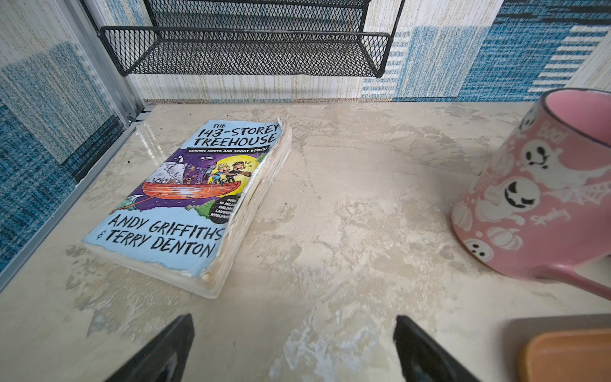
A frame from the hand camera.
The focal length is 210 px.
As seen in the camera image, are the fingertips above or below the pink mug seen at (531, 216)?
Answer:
Below.
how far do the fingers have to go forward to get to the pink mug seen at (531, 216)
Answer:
Approximately 59 mm.
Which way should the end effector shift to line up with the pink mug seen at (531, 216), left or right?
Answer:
right
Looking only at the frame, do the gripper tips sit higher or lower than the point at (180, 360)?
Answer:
Higher.
